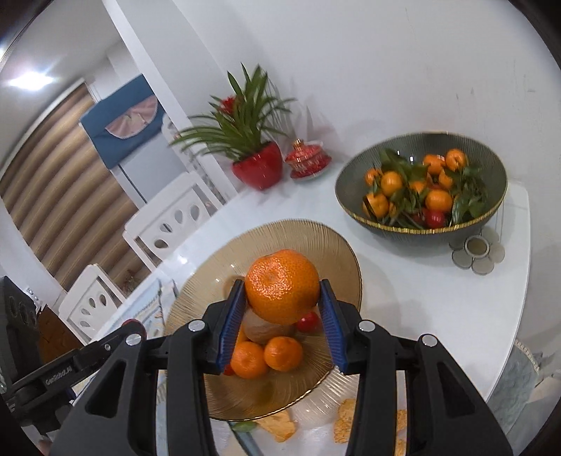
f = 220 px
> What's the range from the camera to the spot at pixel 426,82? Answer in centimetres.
24.1 centimetres
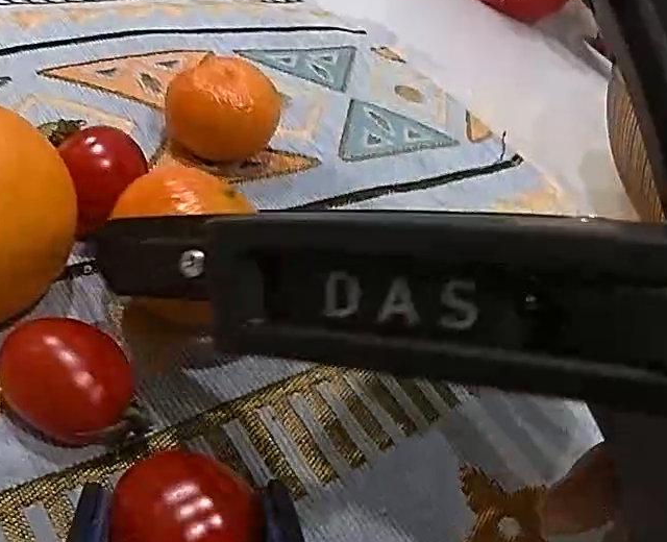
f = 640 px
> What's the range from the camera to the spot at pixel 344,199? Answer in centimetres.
25.0 centimetres
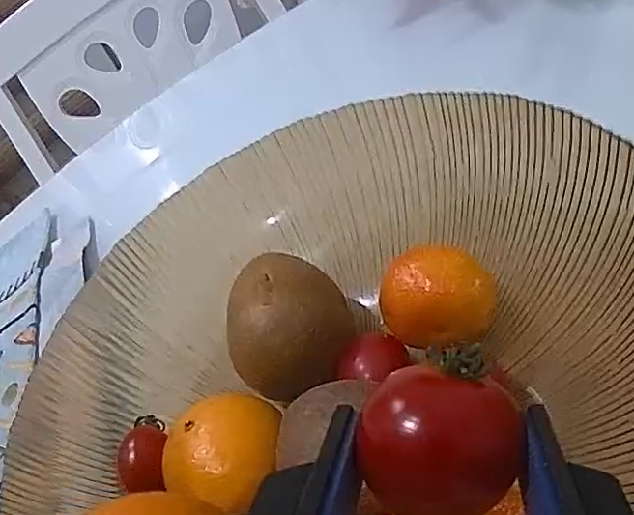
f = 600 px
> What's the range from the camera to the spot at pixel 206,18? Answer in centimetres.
70.3 centimetres
